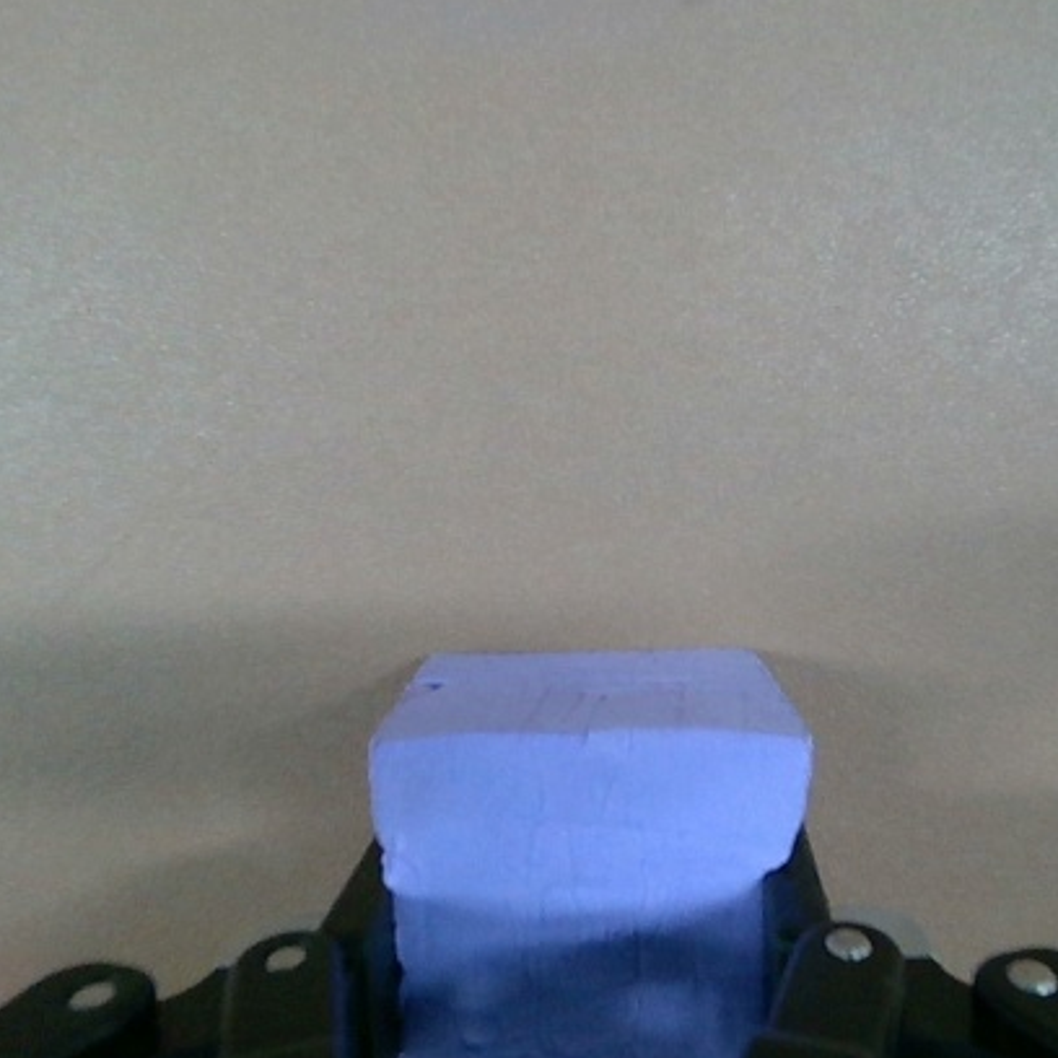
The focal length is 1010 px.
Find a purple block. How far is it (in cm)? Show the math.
Position in the image: (587, 810)
Edge pixels: (387, 879), (761, 879)
Size in the image = 761 - 387 = 374 px
Actual size: about 5.0 cm
Distance from the camera = focal length * actual size / size in the image = 1010 * 5.0 / 374 = 13.5 cm
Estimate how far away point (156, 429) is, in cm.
18.8
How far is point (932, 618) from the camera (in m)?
0.192
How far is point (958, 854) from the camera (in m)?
0.193
